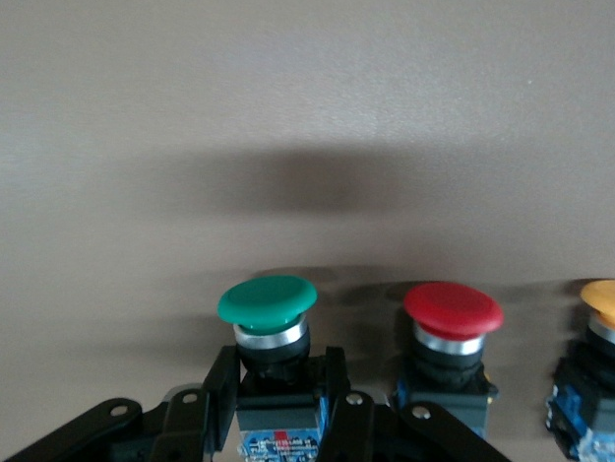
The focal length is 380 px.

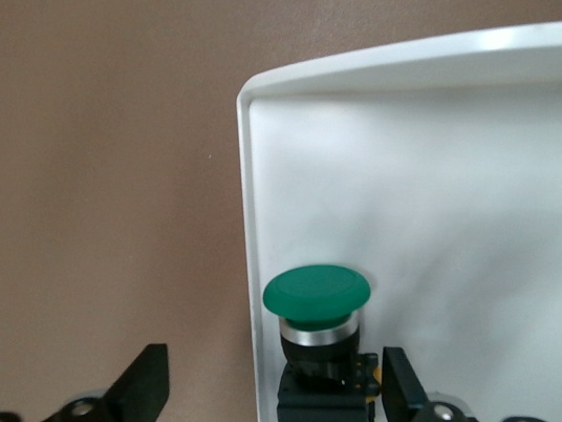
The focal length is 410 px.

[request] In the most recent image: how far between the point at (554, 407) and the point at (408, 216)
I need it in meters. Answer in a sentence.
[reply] In the real scene, the point at (554, 407) and the point at (408, 216) are separated by 0.096 metres, point to point.
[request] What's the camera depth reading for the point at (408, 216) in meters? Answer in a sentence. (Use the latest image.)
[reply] Along the camera's viewing axis, the point at (408, 216) is 0.155 metres out.
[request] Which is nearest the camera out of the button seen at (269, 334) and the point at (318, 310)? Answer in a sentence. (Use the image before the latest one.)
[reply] Of the button seen at (269, 334) and the point at (318, 310), the one in front from the camera's view is the button seen at (269, 334).
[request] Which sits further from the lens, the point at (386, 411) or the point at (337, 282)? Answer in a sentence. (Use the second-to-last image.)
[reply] Of the point at (337, 282) and the point at (386, 411), the one with the larger depth is the point at (337, 282).
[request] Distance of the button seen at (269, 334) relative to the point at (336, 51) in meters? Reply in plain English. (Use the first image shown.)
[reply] Straight-line distance, the point at (336, 51) to the button seen at (269, 334): 0.117 metres.
